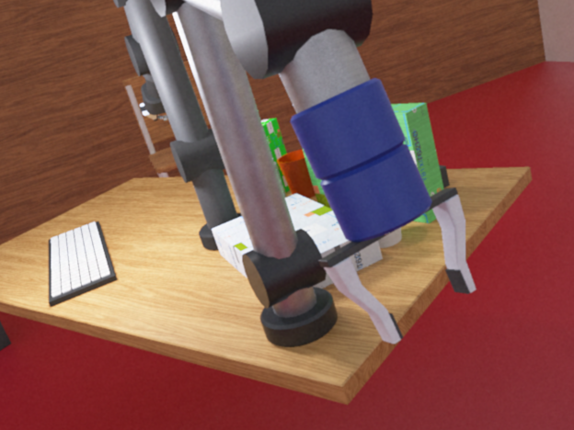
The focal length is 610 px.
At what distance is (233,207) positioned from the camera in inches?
47.75

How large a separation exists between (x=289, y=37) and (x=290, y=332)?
46.9 cm

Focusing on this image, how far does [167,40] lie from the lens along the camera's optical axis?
1.126 meters

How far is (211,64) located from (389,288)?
40.6cm

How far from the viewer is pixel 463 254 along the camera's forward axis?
0.484 metres

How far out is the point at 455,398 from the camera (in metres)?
1.534

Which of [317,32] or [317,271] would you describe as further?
[317,271]

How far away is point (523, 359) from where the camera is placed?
1591 mm

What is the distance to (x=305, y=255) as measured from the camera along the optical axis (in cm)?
78.8

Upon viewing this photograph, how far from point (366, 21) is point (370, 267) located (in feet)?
1.860

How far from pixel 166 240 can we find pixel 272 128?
1.128 ft

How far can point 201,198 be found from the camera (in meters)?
1.190

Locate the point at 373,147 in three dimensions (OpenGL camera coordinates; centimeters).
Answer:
(6.1, 4.8, -42.7)

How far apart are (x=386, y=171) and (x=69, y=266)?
1.048 meters

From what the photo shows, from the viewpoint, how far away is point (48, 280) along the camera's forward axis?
1.282 meters

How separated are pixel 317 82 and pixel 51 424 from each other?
6.132 feet

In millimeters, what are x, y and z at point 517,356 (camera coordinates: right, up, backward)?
(616, -380, -1608)

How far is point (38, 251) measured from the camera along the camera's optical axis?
1542mm

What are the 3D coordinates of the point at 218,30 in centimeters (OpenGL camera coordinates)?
(-7.8, 21.1, -69.5)
